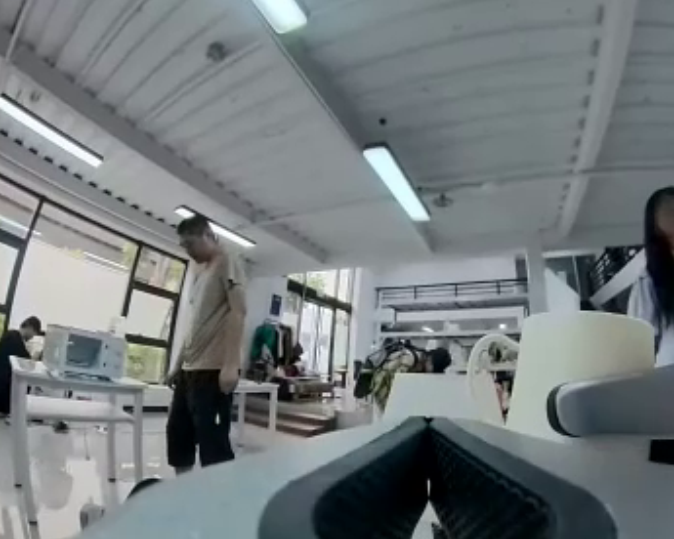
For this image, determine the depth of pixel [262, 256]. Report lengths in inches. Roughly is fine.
219 inches.
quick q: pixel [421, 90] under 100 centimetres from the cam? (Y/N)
N.
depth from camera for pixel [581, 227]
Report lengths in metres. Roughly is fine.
3.16 metres.
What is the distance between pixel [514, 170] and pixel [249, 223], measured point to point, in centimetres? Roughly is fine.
332 centimetres.
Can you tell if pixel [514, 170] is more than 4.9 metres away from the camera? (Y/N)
N.
